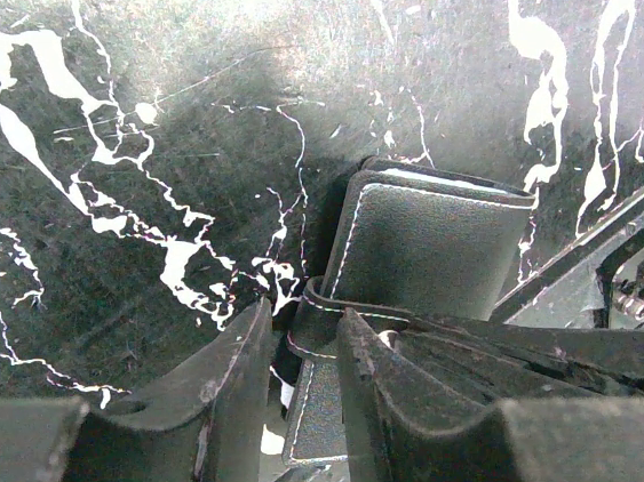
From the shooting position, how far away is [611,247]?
259 millimetres

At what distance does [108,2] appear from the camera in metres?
0.102

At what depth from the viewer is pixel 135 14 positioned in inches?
4.15

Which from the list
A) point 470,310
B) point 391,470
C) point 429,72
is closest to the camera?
point 391,470

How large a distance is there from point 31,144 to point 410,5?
10.4cm

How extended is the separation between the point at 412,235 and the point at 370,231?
0.051 ft

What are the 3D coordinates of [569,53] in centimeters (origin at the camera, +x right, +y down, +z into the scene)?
(8.9, -6.8, 18.1)

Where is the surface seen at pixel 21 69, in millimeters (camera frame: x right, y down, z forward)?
(-61, -35, 98)

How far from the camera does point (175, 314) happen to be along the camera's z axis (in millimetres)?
139

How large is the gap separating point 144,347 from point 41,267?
37 mm

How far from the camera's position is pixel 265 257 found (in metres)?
0.148

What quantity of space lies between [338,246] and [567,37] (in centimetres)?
11.6

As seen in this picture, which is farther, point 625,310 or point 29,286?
point 625,310

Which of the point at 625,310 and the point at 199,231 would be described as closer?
the point at 199,231

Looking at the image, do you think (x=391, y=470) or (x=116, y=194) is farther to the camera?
(x=116, y=194)

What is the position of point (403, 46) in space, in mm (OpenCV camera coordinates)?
(23, -56, 144)

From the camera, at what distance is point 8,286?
113 millimetres

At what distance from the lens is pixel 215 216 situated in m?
0.134

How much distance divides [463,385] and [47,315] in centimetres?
10.4

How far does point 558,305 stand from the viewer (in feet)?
0.837

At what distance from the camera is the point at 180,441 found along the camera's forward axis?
1.95 inches

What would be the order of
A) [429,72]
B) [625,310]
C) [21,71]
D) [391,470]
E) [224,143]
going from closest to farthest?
[391,470], [21,71], [224,143], [429,72], [625,310]

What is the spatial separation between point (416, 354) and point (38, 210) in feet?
0.338
